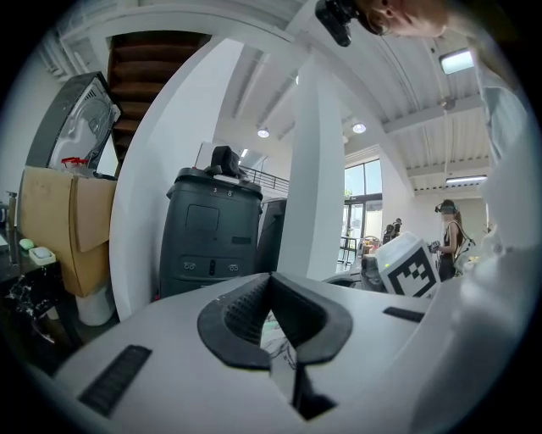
**Question:** What is the Euclidean distance between the big dark bin at pixel x=211, y=233 and the spot at pixel x=294, y=271? Give it in mm.
**Answer:** 446 millimetres

**Question:** How far away from the viewer does the spot at pixel x=291, y=327 sit? Give it in mm.
**Answer:** 75 millimetres

**Question:** is the big dark bin at pixel x=211, y=233 further away than 430 millimetres from cam
Reply YES or NO.
**Answer:** YES

**Question:** Say whether the spot at pixel x=191, y=298 is located less than 30 millimetres from the camera that shot this. Reply YES or NO.
**Answer:** NO

**Question:** The spot at pixel x=333, y=292 or the spot at pixel x=294, y=271: which one is nearer the camera?
**Answer:** The spot at pixel x=333, y=292

**Question:** Guess how far the spot at pixel x=277, y=310 is from the lens. Give it in mm.
**Answer:** 93 millimetres

**Question:** what is distance between the spot at pixel x=302, y=300 and the spot at pixel x=291, y=327
Give it in mm.
**Answer:** 31 millimetres

**Question:** What's the range from the camera to the spot at pixel x=308, y=167? Give it in mm.
**Answer:** 588 millimetres

